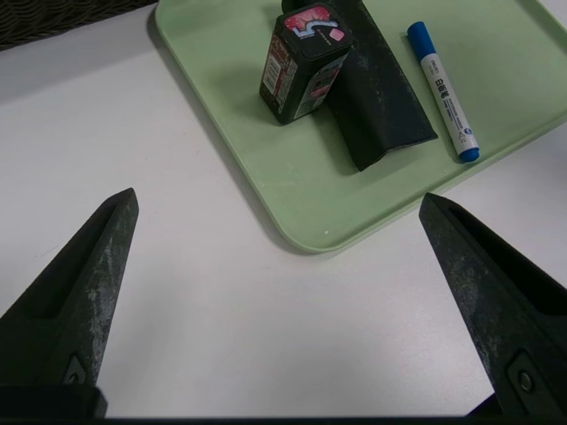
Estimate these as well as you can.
Is it the spot at pixel [157, 48] or the spot at pixel [183, 244] that's closer to the camera?

the spot at pixel [183, 244]

Compute the norm of the vector from the spot at pixel [468, 84] to the spot at pixel [157, 48].

around 293 millimeters

Please tell me the depth of the spot at pixel [309, 320] as seen from the camera.

around 273 millimeters

Report the point-to-point distance between the spot at pixel [546, 209] and the spot at pixel [306, 395].

around 266 millimeters

Now determine: the spot at pixel [306, 395] or the spot at pixel [546, 209], which is farther from the camera?

the spot at pixel [546, 209]

How distant is the spot at pixel [183, 244] from the spot at pixel [419, 238]?

around 186 millimeters

